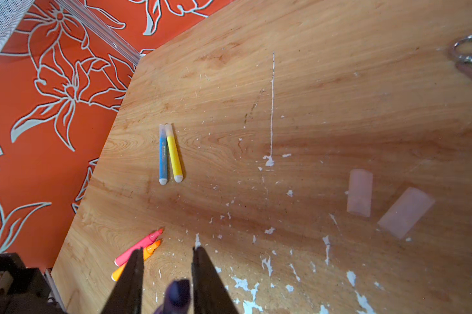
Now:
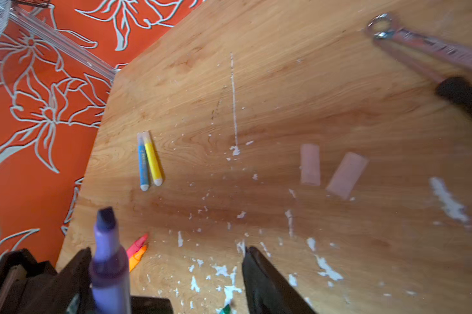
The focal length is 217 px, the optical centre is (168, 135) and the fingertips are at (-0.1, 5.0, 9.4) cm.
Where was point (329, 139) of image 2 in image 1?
[385, 167]
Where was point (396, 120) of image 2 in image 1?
out of view
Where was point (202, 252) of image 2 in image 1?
[221, 260]
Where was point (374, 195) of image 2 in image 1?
[437, 241]
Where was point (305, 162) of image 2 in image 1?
[354, 189]
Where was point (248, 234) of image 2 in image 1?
[276, 252]
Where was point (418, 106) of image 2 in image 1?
out of view
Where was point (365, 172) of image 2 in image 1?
[429, 213]
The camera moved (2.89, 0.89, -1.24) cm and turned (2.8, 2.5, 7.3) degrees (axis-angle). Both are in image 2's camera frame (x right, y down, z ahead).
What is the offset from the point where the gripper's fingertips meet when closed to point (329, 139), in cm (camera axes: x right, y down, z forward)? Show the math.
Match in image 1: (385, 167)
Lens distortion: small
Without the rotation = (385, 167) rotated by (-2.8, -2.5, -7.3) degrees = (371, 150)
Shift in x = 371 - 329 = 42 px
Pixels from centre = 371 - 168 = 203 px
Depth = (focal length * move right - pixels from centre * move ahead) / shift = (217 * 2.89 - 203 * (-1.24)) / 42 = (627.13 - (-251.72)) / 42 = 878.85 / 42 = 20.9 cm
Right of the camera = (x - centre x) * depth / focal length = (329 - 168) * 20.9 / 217 = 15.5 cm
Down from the camera = (y - centre y) * depth / focal length = (139 - 135) * 20.9 / 217 = 0.4 cm
Offset = (right, down, depth) - fingertips = (15.5, 0.4, 20.9) - (-0.1, 5.0, 9.4) = (15.6, -4.6, 11.5) cm
Between the fingers? no
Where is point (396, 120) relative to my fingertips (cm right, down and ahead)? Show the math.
Match in image 1: out of view, so can't triangulate
Estimated depth: about 17.8 cm
Right of the camera: about 18.8 cm
Down from the camera: about -1.1 cm
Offset = (right, down, depth) - fingertips = (18.8, -1.1, 17.8) - (-0.1, 5.0, 9.4) = (18.9, -6.1, 8.4) cm
Between the fingers? no
